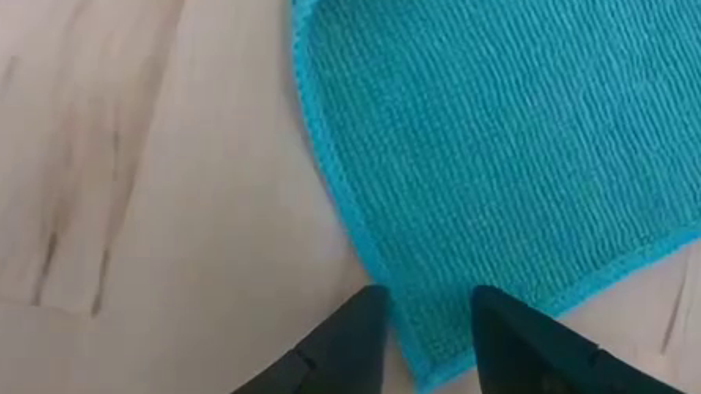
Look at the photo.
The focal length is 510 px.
What's the distance from my viewpoint to the spot at (470, 33)? Roughly is fine. Answer: 10 centimetres
If I'm looking through this camera, how far away is the spot at (155, 282)? Roughly is fine. Answer: 8 centimetres
What depth does the camera see the spot at (471, 208) at? Roughly is fine. Answer: 10 centimetres
From this vantage point, how far off is the spot at (545, 260)? Roughly is fine. Answer: 10 centimetres
What distance separates the spot at (241, 40) from the spot at (155, 282)? Roughly is fine. Answer: 4 centimetres
What's the depth to the spot at (591, 153)? Roughly is fine. Answer: 10 centimetres
